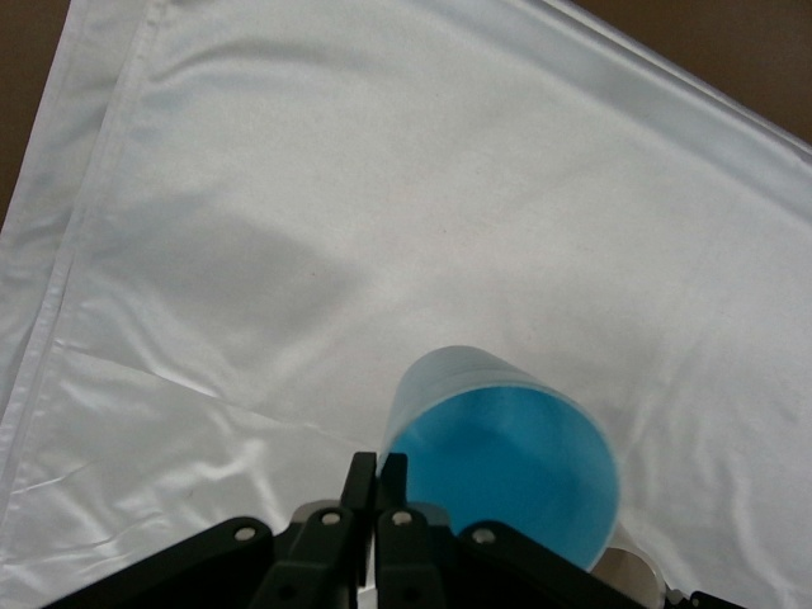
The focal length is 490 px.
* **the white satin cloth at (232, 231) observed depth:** 0.356 meters
